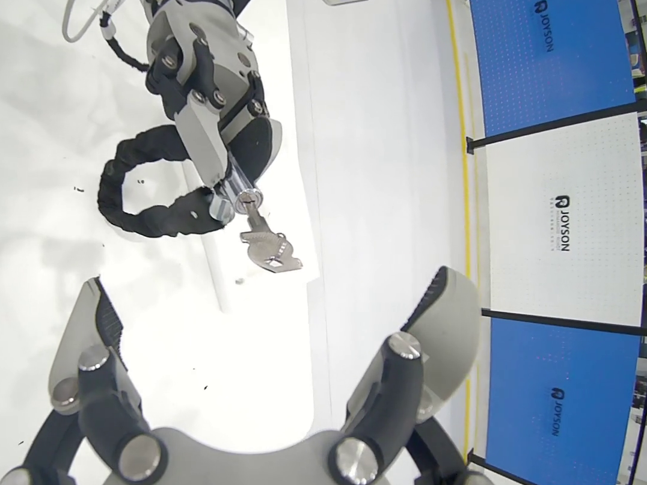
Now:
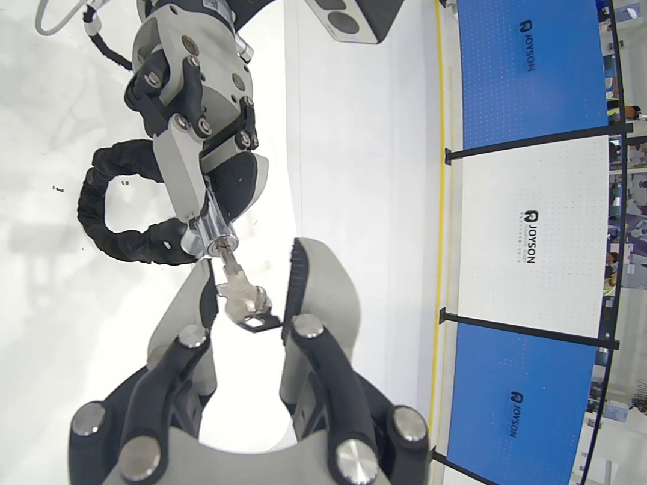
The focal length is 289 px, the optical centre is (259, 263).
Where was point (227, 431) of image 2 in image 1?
[251, 425]
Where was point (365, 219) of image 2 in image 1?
[385, 214]
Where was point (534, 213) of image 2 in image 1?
[565, 198]
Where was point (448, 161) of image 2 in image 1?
[471, 150]
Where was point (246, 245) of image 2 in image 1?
hidden
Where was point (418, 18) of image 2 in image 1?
[428, 9]
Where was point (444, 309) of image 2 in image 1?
hidden
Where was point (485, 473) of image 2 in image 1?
[527, 475]
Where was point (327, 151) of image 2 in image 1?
[342, 147]
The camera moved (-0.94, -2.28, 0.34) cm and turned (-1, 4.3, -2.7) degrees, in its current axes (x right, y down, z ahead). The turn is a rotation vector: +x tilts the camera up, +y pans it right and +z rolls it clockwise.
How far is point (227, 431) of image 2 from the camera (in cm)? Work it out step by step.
Match in image 1: (251, 425)
Lens distortion: small
Corrected for the turn = (251, 425) rotated by (1, -4.3, 2.7) degrees = (222, 418)
Parallax in y = 418 - 431 = -13 px
Pixels from centre = 418 - 263 = 155 px
Depth = (focal length * move down - pixels from centre * move ahead) / parallax = (289 * (-2.28) - 155 * 0.34) / (-13) = (-658.92 - 52.7) / (-13) = -711.62 / (-13) = 54.7 cm
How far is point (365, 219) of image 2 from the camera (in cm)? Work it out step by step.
Match in image 1: (385, 214)
Lens distortion: small
Corrected for the turn = (385, 214) rotated by (1, -4.3, 2.7) degrees = (362, 216)
Parallax in x = 362 - 365 = -3 px, too small to triangulate
Depth by eye: about 185.4 cm
